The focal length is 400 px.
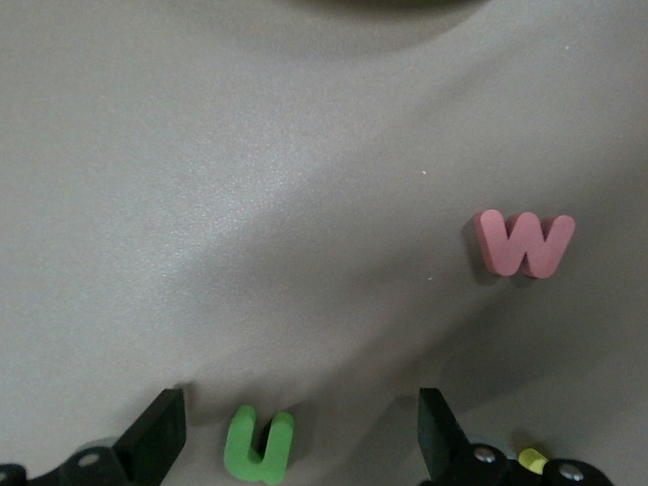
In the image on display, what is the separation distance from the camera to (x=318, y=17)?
0.481 feet

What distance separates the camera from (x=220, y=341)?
147mm

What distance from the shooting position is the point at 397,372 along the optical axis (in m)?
0.150

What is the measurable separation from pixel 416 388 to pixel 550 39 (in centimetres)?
14.3

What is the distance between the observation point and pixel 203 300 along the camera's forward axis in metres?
0.147

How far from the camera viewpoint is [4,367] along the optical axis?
14.5 centimetres

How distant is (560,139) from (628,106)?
0.029m

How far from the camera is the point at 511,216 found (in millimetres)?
149

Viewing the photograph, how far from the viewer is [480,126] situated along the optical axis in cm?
14.9

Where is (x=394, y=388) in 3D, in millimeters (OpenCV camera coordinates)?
(27, 55, 150)

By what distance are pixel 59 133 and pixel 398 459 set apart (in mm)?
176

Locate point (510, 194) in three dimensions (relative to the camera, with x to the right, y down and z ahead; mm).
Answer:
(71, -18, 150)

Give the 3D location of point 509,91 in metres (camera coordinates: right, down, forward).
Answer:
(0.070, -0.058, 0.149)

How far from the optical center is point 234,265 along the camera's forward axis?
14.7cm

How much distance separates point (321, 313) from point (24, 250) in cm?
11.1

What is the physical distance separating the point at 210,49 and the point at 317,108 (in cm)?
4.5

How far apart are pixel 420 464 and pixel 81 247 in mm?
152

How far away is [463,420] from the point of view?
15.1cm
